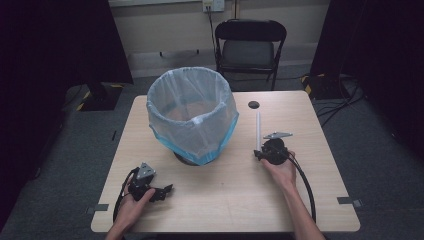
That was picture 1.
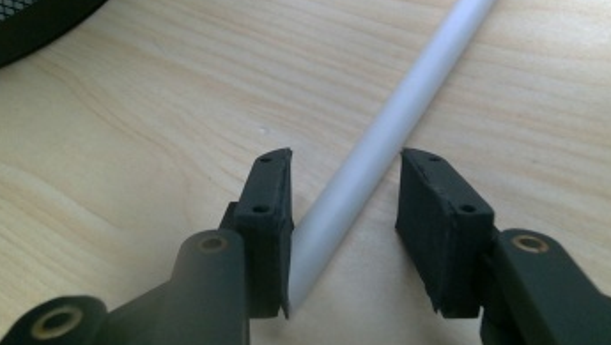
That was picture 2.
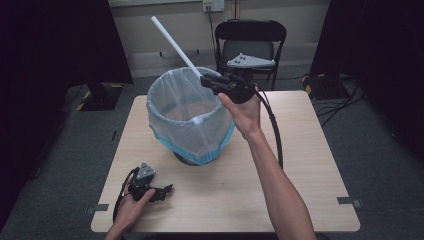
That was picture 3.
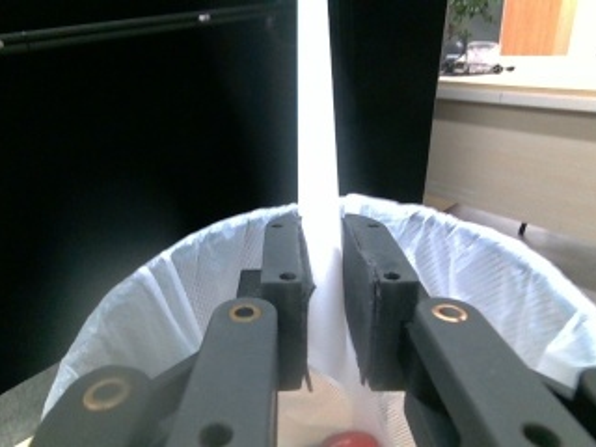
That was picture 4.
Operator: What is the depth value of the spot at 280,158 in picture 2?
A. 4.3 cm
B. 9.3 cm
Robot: B
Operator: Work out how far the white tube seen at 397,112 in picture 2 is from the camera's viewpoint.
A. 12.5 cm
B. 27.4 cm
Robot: A
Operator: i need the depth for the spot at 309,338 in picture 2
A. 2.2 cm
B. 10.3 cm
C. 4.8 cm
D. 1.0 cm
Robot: B
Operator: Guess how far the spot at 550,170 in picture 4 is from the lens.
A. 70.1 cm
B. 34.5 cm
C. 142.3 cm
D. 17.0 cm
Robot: C
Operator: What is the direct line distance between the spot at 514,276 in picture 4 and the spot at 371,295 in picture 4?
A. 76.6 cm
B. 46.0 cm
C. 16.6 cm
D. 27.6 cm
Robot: C
